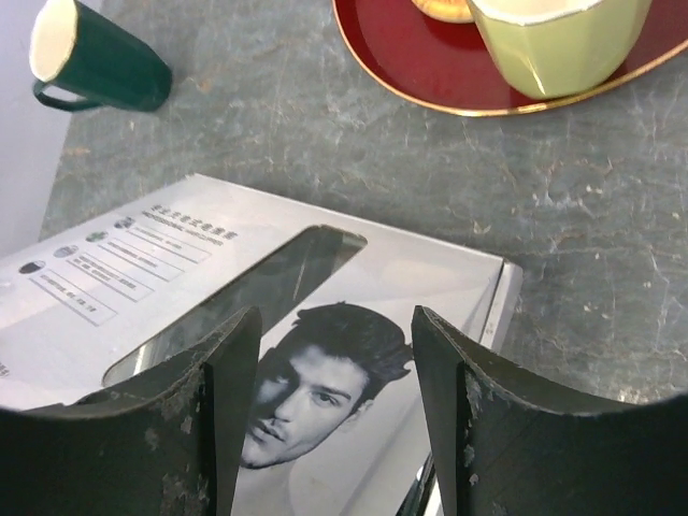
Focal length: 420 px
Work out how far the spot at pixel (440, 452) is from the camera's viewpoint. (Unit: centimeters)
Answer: 11.1 cm
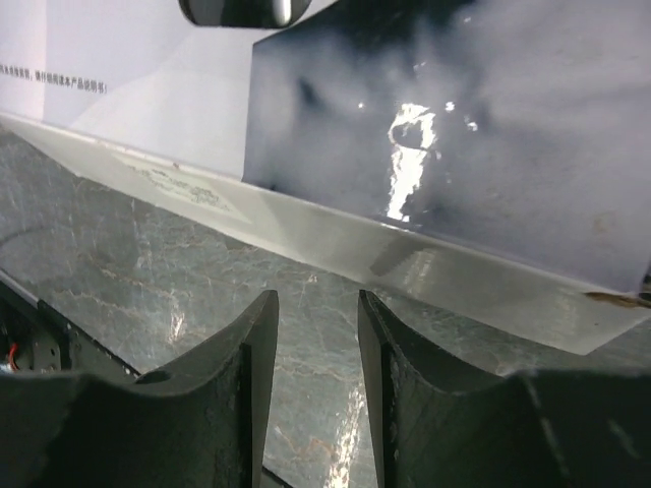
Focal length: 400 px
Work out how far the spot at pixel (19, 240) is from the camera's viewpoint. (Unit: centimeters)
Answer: 33.1 cm
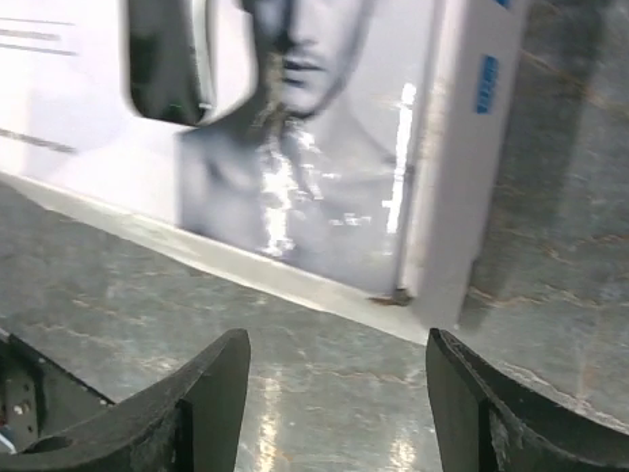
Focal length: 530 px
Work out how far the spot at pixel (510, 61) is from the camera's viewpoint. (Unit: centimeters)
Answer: 16.8 cm
